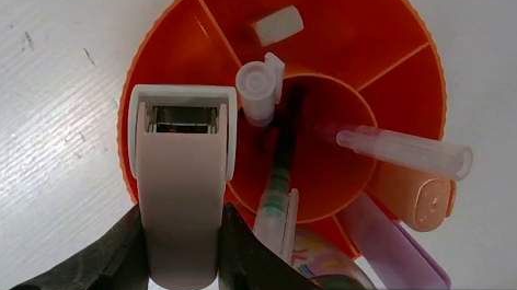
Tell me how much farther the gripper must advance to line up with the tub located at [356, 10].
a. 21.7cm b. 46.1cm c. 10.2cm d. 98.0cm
c.
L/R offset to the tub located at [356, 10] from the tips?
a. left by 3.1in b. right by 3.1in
b.
